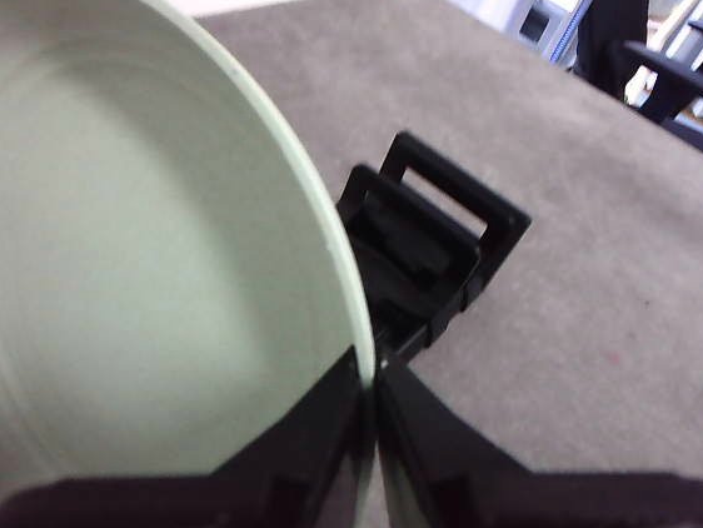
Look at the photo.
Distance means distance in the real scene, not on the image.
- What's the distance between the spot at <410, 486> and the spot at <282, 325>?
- It's about 7.3 centimeters.
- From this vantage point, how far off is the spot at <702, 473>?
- 38.3 centimeters or so.
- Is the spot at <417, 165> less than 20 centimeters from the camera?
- no
